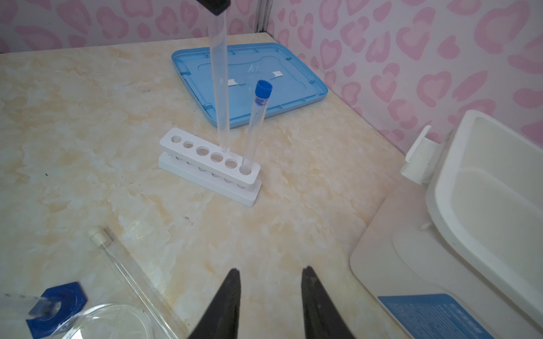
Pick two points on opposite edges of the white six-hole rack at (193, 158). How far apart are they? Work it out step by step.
True size ≈ 15.3 cm
Edge pixels: (159, 143), (260, 188)
Size in the image = √((260 - 159)² + (188 - 143)²) = 111 px
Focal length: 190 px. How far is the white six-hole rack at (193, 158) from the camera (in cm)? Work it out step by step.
Distance = focal length × true size / size in the image = 190 × 15.3 / 111 = 26.2 cm
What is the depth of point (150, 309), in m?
0.203
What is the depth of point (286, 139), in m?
0.389
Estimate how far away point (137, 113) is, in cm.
33.8
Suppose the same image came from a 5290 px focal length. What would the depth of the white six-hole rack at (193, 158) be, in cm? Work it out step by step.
Distance = focal length × true size / size in the image = 5290 × 15.3 / 111 = 729.2 cm
